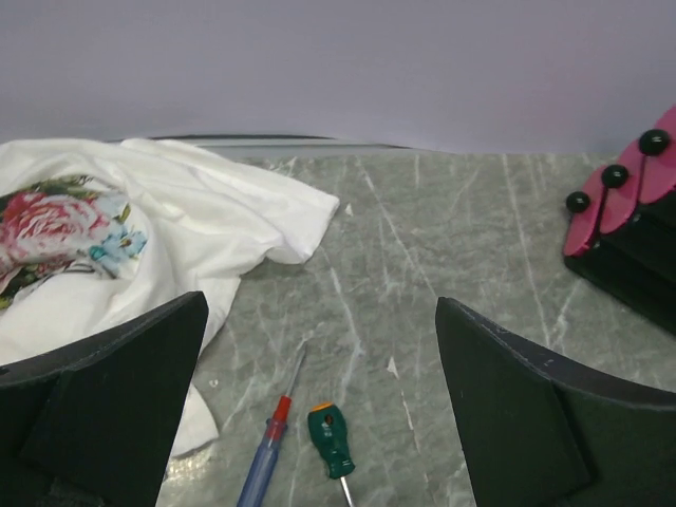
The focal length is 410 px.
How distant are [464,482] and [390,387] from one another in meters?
0.109

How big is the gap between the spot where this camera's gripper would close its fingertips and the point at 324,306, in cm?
29.6

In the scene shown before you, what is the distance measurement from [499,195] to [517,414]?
0.552m

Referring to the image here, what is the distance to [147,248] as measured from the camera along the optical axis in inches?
13.99

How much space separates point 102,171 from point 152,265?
13.9cm

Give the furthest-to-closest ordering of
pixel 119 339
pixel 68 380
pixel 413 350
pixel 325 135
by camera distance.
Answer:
1. pixel 325 135
2. pixel 413 350
3. pixel 119 339
4. pixel 68 380

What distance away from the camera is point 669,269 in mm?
461

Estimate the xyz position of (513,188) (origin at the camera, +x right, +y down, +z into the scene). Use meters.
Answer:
(0.259, -0.099, 0.601)

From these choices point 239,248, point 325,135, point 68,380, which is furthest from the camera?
point 325,135

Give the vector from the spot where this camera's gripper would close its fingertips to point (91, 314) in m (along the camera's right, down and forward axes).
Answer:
(-0.178, 0.026, 0.157)

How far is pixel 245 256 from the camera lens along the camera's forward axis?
40.8 cm

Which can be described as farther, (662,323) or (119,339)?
(662,323)

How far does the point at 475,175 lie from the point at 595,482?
577 millimetres

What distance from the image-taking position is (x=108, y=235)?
0.356 meters

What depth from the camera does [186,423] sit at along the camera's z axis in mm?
348

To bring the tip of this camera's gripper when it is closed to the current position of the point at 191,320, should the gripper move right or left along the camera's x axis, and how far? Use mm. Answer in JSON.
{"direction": "left", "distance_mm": 42}

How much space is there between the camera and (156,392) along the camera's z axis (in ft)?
0.363

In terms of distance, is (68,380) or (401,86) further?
(401,86)

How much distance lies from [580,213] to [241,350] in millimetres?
483

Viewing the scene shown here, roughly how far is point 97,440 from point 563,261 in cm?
58.7

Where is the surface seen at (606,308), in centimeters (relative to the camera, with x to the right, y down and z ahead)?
(34.8, 6.8, 52.8)

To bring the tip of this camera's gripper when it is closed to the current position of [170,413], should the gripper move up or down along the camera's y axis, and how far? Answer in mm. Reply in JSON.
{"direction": "down", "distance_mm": 28}

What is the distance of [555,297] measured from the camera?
0.519 m

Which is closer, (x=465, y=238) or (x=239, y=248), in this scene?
(x=239, y=248)

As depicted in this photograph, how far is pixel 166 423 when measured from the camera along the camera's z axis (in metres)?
0.117

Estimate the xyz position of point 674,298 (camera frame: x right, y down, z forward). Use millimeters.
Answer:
(401, 50, 485)

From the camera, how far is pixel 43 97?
43.4cm
